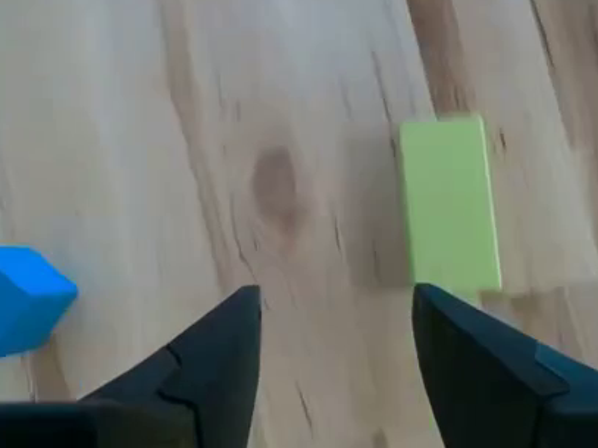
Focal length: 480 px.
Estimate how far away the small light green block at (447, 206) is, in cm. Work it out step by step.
Real size ≈ 2.9 cm
Opposite edges: (406, 211), (491, 202)
Size in the image = √((491 − 406)² + (211 − 202)²) = 85 px
Distance from the camera = focal length × real size ÷ size in the image = 480 × 2.9 ÷ 85 = 16.4 cm
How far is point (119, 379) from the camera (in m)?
0.07
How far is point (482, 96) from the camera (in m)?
0.18
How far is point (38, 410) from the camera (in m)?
0.04
